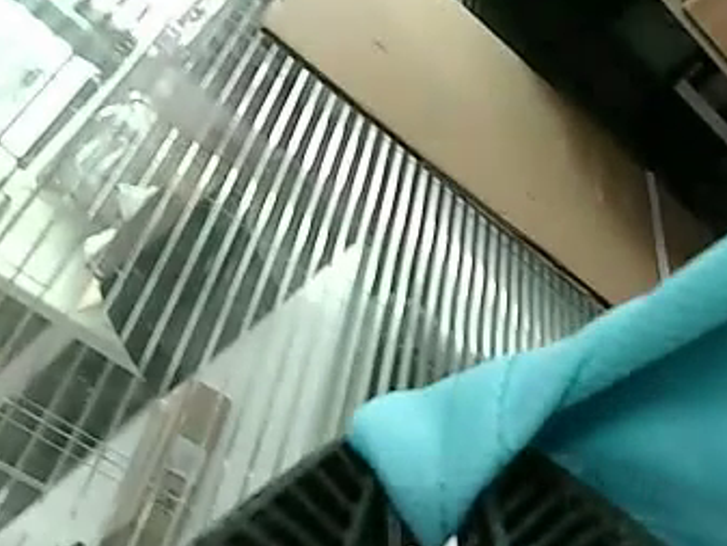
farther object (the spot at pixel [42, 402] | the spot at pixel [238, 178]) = the spot at pixel [238, 178]
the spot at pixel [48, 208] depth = 1.28 m
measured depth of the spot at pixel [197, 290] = 1.37 m
